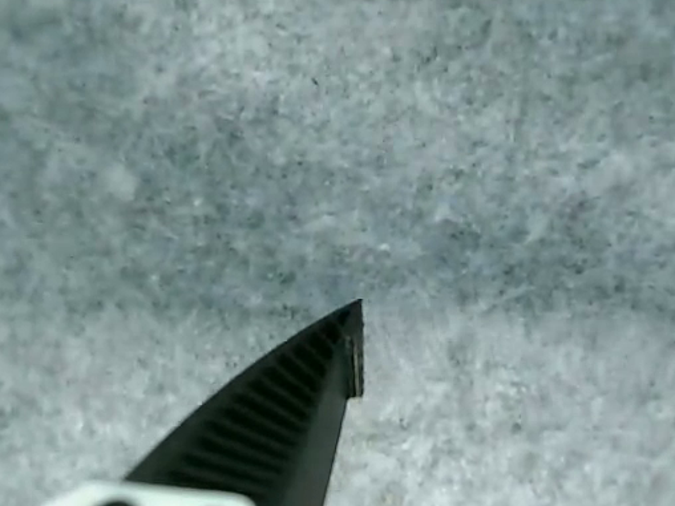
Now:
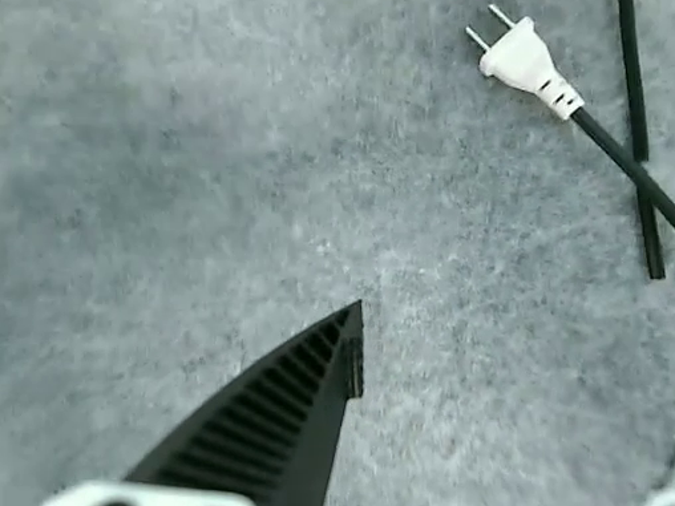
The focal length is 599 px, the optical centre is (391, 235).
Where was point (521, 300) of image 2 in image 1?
[576, 288]
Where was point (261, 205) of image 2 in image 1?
[53, 129]
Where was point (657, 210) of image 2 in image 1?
out of view
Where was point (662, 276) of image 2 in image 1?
out of view
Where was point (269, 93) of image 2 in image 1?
out of view
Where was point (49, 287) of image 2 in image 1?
out of view
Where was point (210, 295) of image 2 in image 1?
out of view
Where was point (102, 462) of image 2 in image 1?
out of view
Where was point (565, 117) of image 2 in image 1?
out of view
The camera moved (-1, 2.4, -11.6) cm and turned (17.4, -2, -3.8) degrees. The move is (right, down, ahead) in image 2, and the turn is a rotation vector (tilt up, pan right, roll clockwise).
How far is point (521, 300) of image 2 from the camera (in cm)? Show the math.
Same point in image 1: (576, 288)
Lens distortion: small
Corrected for the turn = (576, 288) rotated by (-17.4, 2, 3.8) degrees = (605, 499)
Shift in y = 499 - 300 = 199 px
Pixels from centre = 499 - 235 = 264 px
Depth = (focal length * move down - pixels from centre * move ahead) / shift = (599 * 2.4 - 264 * (-11.6)) / 199 = (1437.6 - (-3062.4)) / 199 = 4500 / 199 = 22.6 cm
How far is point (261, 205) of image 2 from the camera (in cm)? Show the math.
Same point in image 1: (53, 129)
Lens distortion: small
Corrected for the turn = (53, 129) rotated by (-17.4, 2, 3.8) degrees = (86, 292)
Shift in x = 86 - 261 = -175 px
Pixels from centre = 86 - 391 = -305 px
Depth = (focal length * move right - pixels from centre * move ahead) / shift = (599 * (-1) - (-305) * (-11.6)) / (-175) = (-599 - 3538) / (-175) = -4137 / (-175) = 23.6 cm
